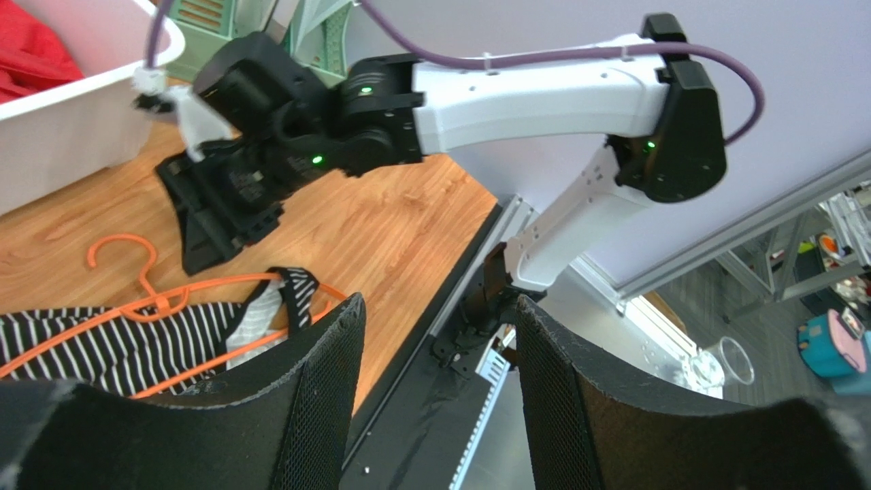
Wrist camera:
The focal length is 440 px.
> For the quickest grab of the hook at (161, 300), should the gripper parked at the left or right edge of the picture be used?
left
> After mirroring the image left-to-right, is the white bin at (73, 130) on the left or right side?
right
